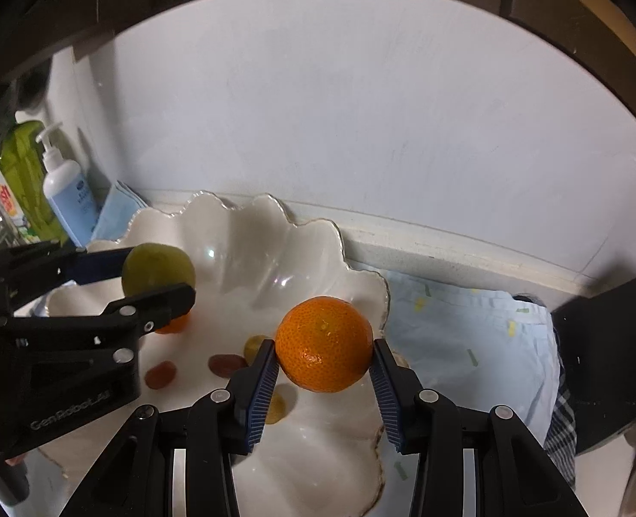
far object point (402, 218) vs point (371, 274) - Point (402, 218)
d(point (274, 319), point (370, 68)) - 0.197 m
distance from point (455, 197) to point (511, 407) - 0.186 m
